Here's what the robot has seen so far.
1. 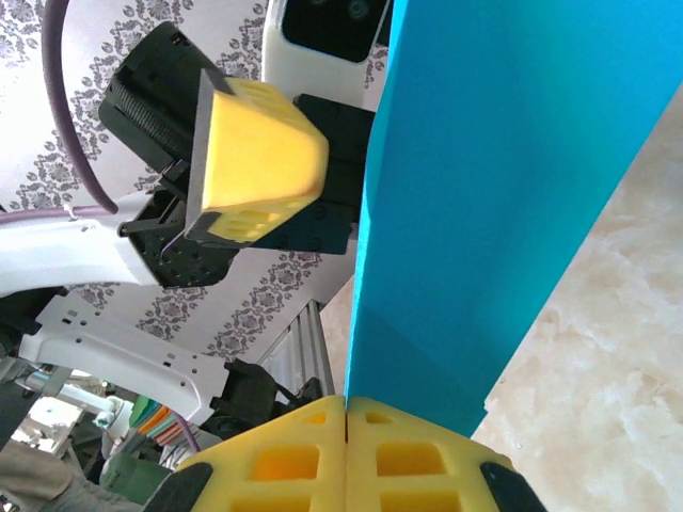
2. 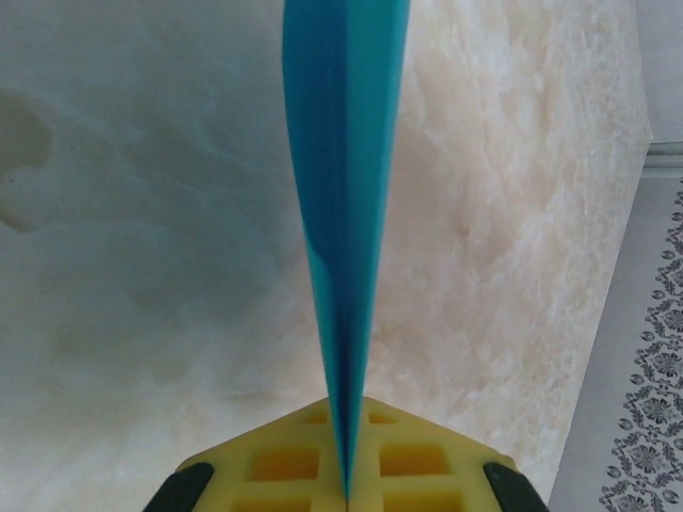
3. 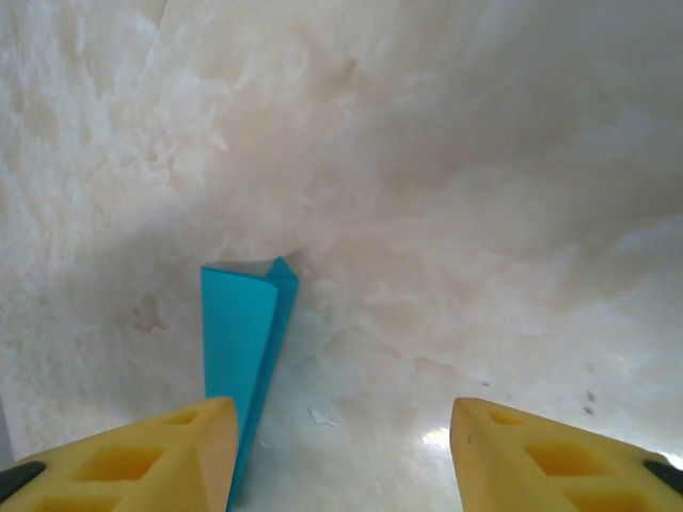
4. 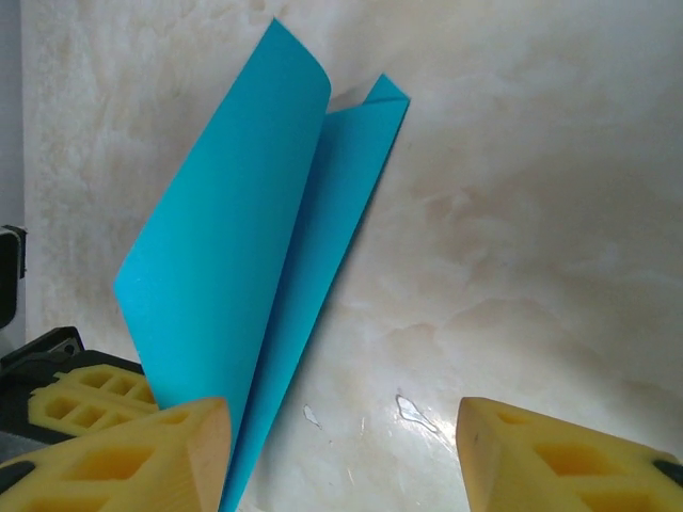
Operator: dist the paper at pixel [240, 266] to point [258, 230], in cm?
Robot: My estimate is 1.3 cm.
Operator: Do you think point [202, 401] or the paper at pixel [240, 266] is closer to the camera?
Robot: Point [202, 401] is nearer the lens.
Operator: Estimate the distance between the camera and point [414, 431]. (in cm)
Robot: 13.9 cm.
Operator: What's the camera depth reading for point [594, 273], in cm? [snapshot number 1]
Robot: Somewhere near 34.9 cm.
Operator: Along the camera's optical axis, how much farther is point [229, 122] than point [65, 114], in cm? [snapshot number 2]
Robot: It's 3.0 cm deeper.
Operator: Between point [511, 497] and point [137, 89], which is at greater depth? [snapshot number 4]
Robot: Point [137, 89] is further.
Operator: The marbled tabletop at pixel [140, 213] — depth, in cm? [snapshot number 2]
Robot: About 11.4 cm from the camera.
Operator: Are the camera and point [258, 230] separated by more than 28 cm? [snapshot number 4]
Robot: No.
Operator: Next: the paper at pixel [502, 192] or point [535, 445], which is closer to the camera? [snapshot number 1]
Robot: The paper at pixel [502, 192], it seems.
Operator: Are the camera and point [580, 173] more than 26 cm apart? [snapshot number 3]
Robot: No.
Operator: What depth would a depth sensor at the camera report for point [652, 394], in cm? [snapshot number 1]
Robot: Somewhere near 26.6 cm.
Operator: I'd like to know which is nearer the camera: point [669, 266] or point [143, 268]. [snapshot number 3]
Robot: Point [669, 266], by the look of it.
